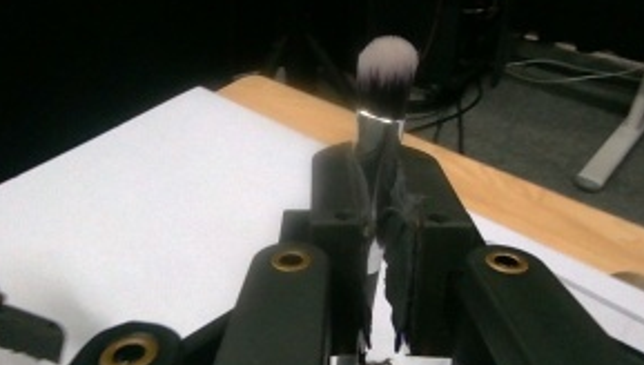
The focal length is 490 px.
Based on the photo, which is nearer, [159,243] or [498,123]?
[159,243]

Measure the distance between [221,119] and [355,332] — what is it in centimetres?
53.6

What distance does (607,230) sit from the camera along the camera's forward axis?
0.452 meters

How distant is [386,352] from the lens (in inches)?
13.54

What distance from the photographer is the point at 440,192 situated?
0.084m

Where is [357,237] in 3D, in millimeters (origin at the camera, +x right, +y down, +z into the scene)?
(6, 9, 77)

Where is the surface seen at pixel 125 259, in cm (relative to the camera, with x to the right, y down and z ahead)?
(-17.0, 6.7, 42.3)

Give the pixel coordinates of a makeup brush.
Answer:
(382,92)

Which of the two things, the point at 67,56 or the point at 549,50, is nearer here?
the point at 67,56

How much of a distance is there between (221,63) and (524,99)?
112.1 cm

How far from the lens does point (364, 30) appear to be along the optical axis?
1.621 meters

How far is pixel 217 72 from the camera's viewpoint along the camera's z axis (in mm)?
1526

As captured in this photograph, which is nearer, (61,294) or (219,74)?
(61,294)

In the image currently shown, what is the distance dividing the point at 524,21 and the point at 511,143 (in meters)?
0.805

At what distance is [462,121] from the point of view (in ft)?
5.647

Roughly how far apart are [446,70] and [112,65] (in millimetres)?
1074

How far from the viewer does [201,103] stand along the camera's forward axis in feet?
2.045

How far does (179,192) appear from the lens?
0.490 meters
